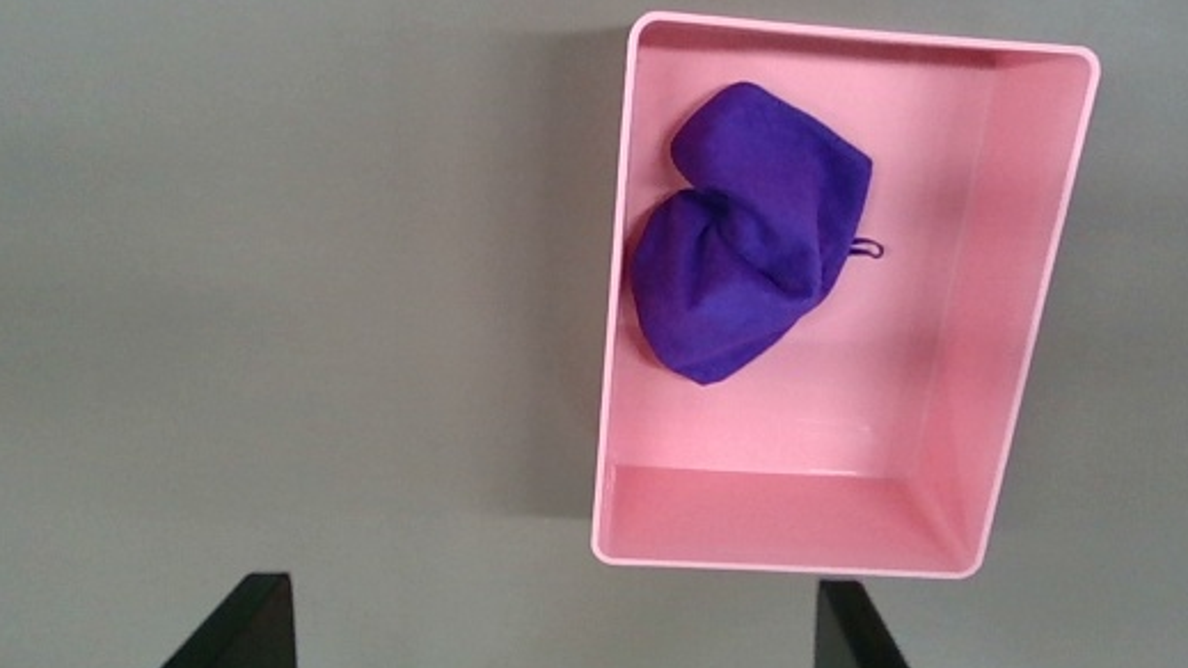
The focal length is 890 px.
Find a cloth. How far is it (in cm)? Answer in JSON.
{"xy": [742, 259], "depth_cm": 53.4}
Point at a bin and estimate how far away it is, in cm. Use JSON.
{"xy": [802, 547], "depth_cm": 55.3}
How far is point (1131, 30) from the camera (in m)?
0.540
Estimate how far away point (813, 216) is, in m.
0.534
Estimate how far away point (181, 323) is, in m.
0.582
